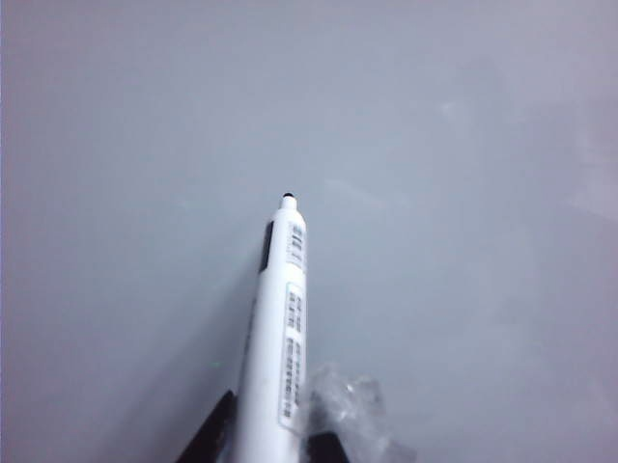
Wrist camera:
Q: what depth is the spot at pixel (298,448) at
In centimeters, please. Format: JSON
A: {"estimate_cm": 7.9}
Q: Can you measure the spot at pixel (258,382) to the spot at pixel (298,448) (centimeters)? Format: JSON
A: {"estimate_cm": 1.8}
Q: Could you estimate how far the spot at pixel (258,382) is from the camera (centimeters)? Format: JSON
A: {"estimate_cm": 9.3}
